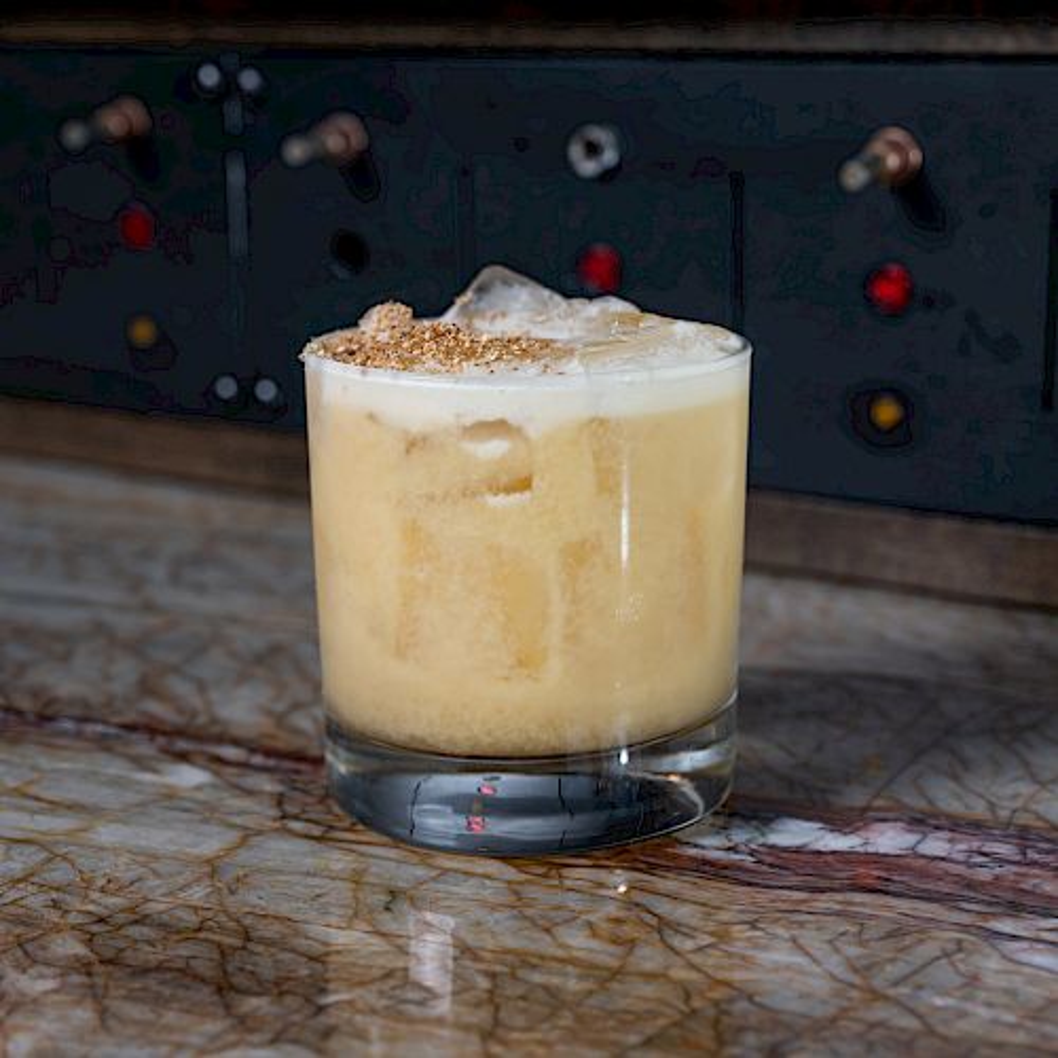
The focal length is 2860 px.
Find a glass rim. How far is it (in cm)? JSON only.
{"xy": [542, 377], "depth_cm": 52.7}
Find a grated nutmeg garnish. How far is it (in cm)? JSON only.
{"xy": [426, 345], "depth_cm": 54.5}
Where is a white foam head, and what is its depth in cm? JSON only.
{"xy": [559, 384], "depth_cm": 52.6}
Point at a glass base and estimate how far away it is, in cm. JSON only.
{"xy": [534, 790], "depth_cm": 55.1}
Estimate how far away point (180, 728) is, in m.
0.642
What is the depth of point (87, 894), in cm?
55.1
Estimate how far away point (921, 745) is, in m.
0.626
